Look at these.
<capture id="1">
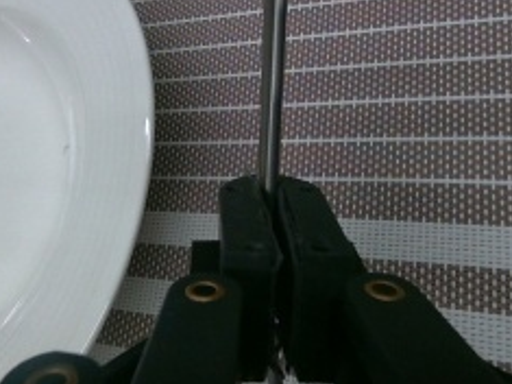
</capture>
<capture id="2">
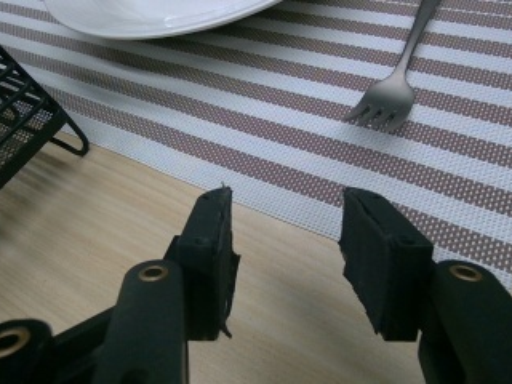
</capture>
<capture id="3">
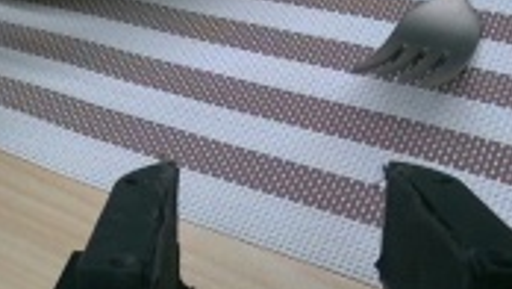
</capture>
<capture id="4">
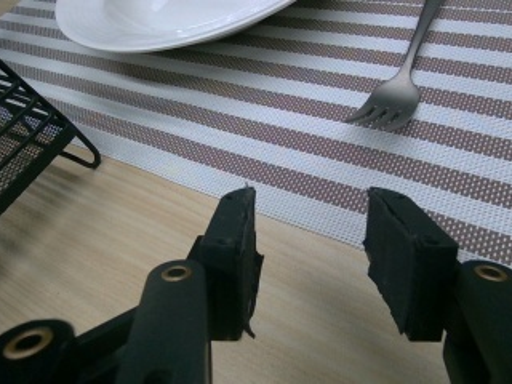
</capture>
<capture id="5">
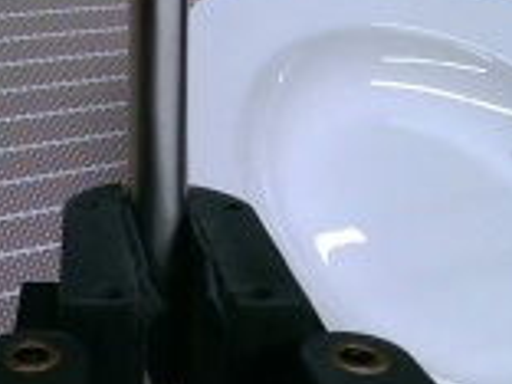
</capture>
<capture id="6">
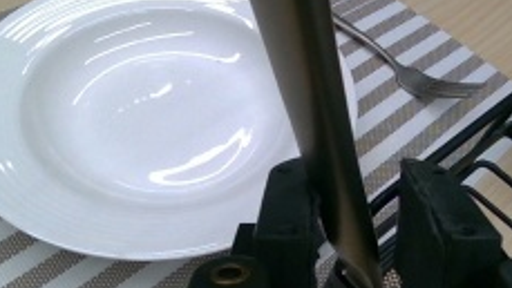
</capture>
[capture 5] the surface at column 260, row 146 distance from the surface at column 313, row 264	4.1 centimetres
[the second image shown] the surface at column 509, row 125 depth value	15.2 centimetres
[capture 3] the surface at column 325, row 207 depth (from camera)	16.1 centimetres
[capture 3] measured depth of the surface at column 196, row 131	18.3 centimetres
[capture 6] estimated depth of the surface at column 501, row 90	34.0 centimetres
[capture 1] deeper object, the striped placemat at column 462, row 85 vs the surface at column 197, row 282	the striped placemat at column 462, row 85
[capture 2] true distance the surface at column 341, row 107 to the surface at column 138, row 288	14.1 centimetres
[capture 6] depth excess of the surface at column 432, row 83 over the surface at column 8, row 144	7.7 centimetres
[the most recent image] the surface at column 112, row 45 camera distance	32.1 centimetres
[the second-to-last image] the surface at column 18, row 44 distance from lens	24.8 centimetres
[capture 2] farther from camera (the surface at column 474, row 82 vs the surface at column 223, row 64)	the surface at column 223, row 64
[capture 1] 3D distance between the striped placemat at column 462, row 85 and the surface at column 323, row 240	8.8 centimetres
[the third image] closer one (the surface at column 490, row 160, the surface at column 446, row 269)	the surface at column 446, row 269
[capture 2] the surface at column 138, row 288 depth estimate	6.4 centimetres
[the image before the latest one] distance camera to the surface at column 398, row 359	7.5 centimetres
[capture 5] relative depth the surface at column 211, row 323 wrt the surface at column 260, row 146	-15.0 centimetres
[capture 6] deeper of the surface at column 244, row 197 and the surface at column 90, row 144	the surface at column 90, row 144
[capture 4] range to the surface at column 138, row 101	22.1 centimetres
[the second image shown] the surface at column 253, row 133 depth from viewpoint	17.5 centimetres
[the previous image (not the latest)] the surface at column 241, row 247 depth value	9.0 centimetres
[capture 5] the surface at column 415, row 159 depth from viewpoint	27.1 centimetres
